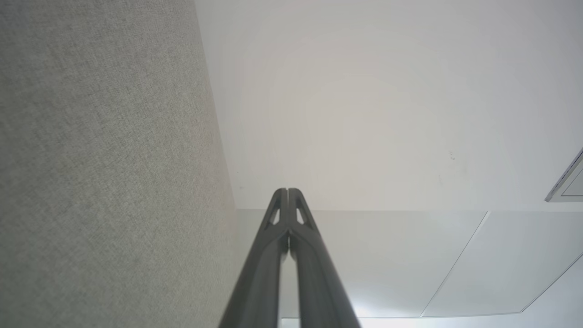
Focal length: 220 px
1. How far is the surface at [154, 256] from me, looking through this camera? A rough figure will do. Use a full sentence.
Along the camera's viewing axis, the surface at [154, 256] is 19 centimeters out.
2. I'd like the distance from the camera to the surface at [116, 151]. A rough figure will do. Tell me briefly.
The surface at [116, 151] is at a depth of 16 centimeters.
3. What's the range from the camera to the surface at [75, 186]? A rough figure will do. Use a full sentence.
The picture puts the surface at [75, 186] at a depth of 13 centimeters.
4. Find the distance between the surface at [205, 125] and the camera. A rough figure will do. Use a full sentence.
Seen from the camera, the surface at [205, 125] lies at a depth of 32 centimeters.
5. I'm wondering how far the surface at [75, 186] is from the surface at [70, 14]. A rough figure will do. Use a full sentence.
The distance from the surface at [70, 14] to the surface at [75, 186] is 10 centimeters.
